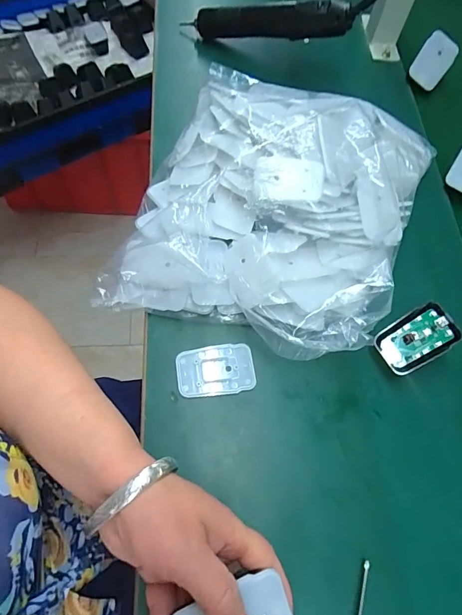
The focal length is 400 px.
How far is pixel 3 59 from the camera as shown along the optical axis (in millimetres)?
928

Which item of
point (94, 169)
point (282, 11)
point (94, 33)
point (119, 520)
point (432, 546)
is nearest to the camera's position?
point (119, 520)

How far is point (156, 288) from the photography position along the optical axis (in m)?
0.375

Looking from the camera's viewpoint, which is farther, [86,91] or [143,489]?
[86,91]

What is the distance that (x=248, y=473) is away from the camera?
1.092 feet

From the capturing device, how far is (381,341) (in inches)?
14.57

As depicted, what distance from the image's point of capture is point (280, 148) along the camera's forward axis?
39.2 cm

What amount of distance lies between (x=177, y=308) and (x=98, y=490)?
0.592 ft

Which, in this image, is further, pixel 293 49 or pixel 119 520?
pixel 293 49

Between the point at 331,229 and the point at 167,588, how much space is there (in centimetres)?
32.5

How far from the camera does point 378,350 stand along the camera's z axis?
1.206 feet

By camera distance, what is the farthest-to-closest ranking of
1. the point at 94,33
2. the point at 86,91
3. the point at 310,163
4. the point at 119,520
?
the point at 94,33
the point at 86,91
the point at 310,163
the point at 119,520

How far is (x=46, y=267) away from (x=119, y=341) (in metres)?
0.372

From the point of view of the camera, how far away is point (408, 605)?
0.997 feet

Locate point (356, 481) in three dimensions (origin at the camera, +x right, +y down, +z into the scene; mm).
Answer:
(106, 148, 337)

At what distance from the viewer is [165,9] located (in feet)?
1.840

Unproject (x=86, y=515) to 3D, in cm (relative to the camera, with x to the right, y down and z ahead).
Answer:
(-12.6, 18.0, 34.4)

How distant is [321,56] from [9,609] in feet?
2.149

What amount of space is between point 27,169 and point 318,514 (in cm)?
86.5

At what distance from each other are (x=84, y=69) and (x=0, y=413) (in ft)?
2.821

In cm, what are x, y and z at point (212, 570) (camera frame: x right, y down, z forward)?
(-1.0, 14.0, 21.1)

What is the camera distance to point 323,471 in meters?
0.338

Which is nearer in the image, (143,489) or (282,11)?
(143,489)
